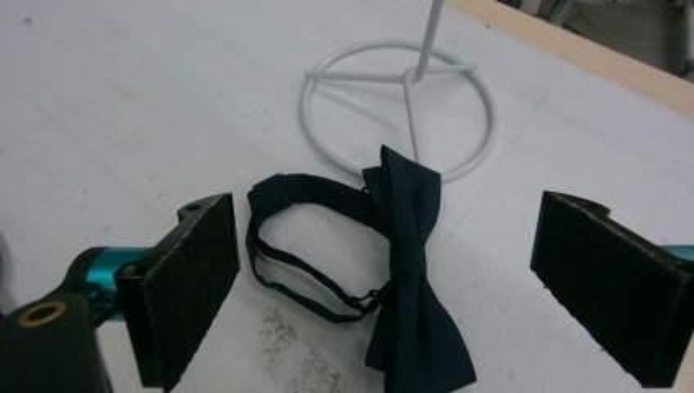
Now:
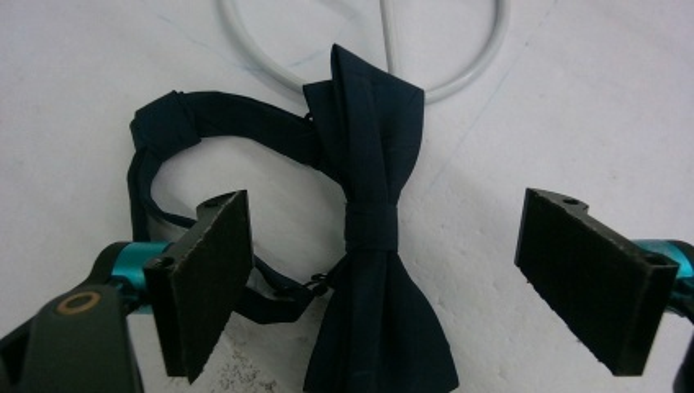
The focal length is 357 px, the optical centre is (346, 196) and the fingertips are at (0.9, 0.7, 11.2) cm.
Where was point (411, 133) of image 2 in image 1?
[433, 200]
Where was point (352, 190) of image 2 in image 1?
[394, 235]
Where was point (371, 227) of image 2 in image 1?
[409, 259]
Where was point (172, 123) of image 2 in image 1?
[276, 192]
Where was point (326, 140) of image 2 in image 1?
[377, 203]
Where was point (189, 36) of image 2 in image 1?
[282, 141]
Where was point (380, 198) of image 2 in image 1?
[413, 240]
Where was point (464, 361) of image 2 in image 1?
[480, 365]
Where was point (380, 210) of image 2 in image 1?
[414, 247]
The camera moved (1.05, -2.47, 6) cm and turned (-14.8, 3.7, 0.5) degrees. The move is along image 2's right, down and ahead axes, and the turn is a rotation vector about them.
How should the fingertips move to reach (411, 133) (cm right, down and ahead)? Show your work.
Match in image 1: (433, 200)
Lens distortion: small
Corrected for the turn = (433, 200) rotated by (14.8, -3.7, -0.5) degrees = (411, 106)
Shift in y = 106 - 133 = -27 px
Pixels from centre = 106 - 196 = -90 px
Depth = (focal length × move down - pixels from centre × move ahead) / shift = (357 × (-2.47) - (-90) × 6) / (-27) = (-881.79 - (-540)) / (-27) = -341.79 / (-27) = 12.7 cm
Right of the camera = (x - centre x) × depth / focal length = (411 - 346) × 12.7 / 357 = 2.3 cm
Down from the camera = (y - centre y) × depth / focal length = (133 - 196) × 12.7 / 357 = -2.2 cm
From the fingertips = (right, down, depth) - fingertips = (2.3, -2.2, 12.7) - (0.9, 0.7, 11.2) = (1.4, -2.9, 1.5) cm
Would the fingertips close on that exact spot? no
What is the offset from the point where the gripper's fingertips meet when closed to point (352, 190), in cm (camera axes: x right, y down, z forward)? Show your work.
Match in image 1: (394, 235)
Lens distortion: small
Corrected for the turn = (394, 235) rotated by (14.8, -3.7, -0.5) degrees = (371, 142)
Shift in y = 142 - 190 = -48 px
Pixels from centre = 142 - 196 = -54 px
Depth = (focal length × move down - pixels from centre × move ahead) / shift = (357 × (-2.47) - (-54) × 6) / (-48) = (-881.79 - (-324)) / (-48) = -557.79 / (-48) = 11.6 cm
Right of the camera = (x - centre x) × depth / focal length = (352 - 346) × 11.6 / 357 = 0.2 cm
Down from the camera = (y - centre y) × depth / focal length = (190 - 196) × 11.6 / 357 = -0.2 cm
From the fingertips = (right, down, depth) - fingertips = (0.2, -0.2, 11.6) - (0.9, 0.7, 11.2) = (-0.7, -0.9, 0.4) cm
Would the fingertips close on that exact spot? maybe
